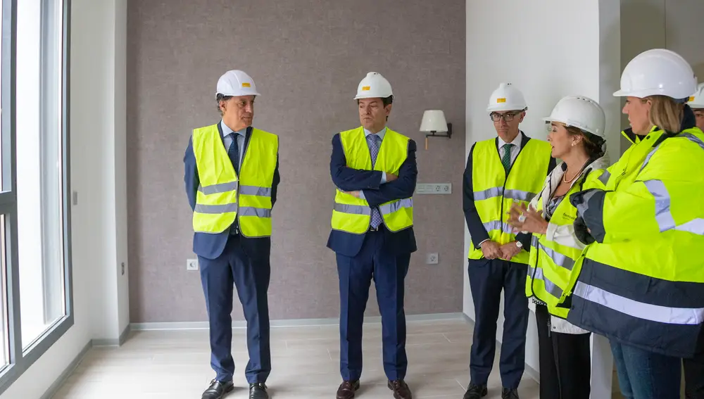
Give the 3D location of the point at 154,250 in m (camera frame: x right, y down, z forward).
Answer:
(-1.52, 0.39, 4.34)

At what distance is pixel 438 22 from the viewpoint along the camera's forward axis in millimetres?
4555

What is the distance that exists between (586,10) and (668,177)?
5.07ft

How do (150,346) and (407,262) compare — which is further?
(150,346)

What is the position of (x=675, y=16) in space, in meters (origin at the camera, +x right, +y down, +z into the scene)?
(1.72, -0.98, 3.01)

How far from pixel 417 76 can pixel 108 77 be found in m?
2.31

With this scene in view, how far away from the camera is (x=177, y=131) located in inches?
169

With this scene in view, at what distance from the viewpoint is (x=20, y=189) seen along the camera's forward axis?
9.93 ft

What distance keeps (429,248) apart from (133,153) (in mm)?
2435

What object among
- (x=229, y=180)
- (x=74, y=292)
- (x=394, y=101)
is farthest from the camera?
(x=394, y=101)

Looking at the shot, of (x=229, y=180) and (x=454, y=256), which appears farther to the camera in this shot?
(x=454, y=256)

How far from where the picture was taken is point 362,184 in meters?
3.01

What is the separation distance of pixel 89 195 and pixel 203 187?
134 cm

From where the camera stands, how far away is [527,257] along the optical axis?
2.98 m

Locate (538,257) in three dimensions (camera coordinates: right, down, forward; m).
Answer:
(0.77, 0.24, 2.32)

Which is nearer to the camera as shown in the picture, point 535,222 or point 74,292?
point 535,222

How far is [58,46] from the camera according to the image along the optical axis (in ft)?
11.3

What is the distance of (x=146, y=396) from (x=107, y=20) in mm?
2529

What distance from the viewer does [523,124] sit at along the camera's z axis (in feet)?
12.0

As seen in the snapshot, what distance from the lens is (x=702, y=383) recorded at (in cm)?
200

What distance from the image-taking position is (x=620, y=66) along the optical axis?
287 centimetres

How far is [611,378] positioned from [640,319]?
1.28 metres

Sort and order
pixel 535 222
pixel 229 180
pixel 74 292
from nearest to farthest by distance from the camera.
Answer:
pixel 535 222
pixel 229 180
pixel 74 292
